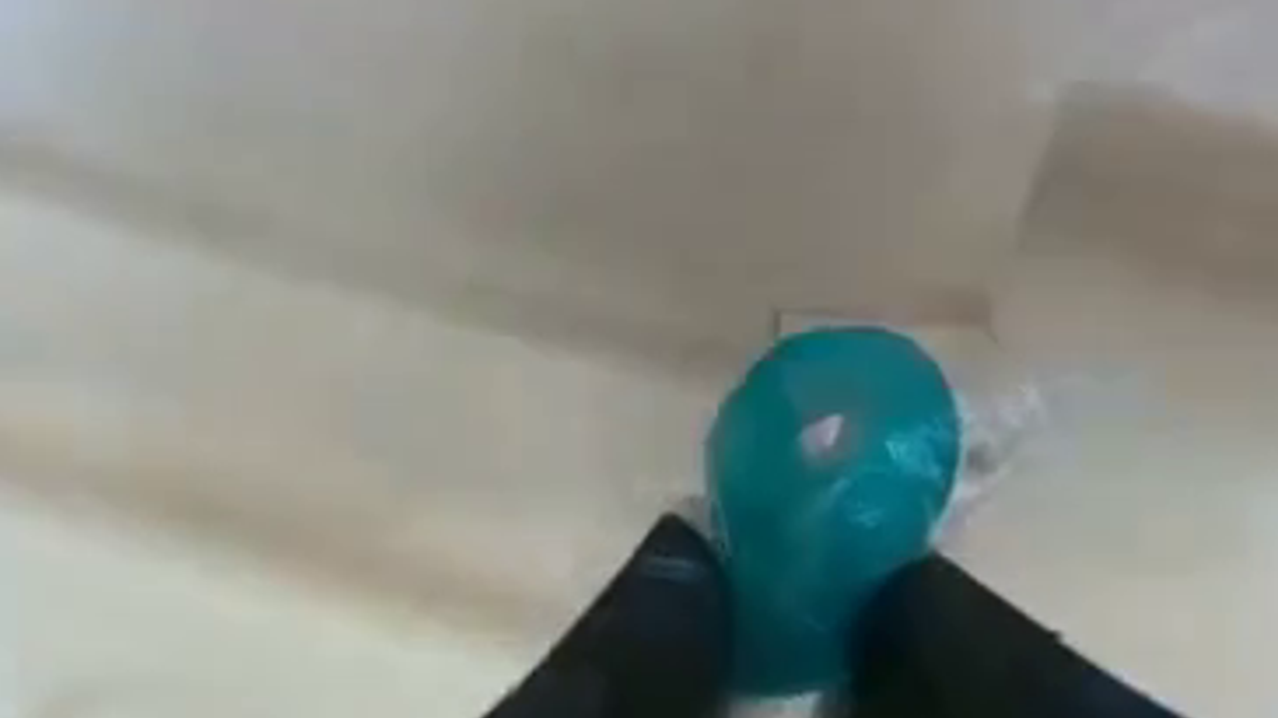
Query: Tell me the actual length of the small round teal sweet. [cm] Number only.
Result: 3.1
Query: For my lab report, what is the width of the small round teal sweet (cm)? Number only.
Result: 1.9
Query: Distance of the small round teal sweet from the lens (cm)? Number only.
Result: 9.1
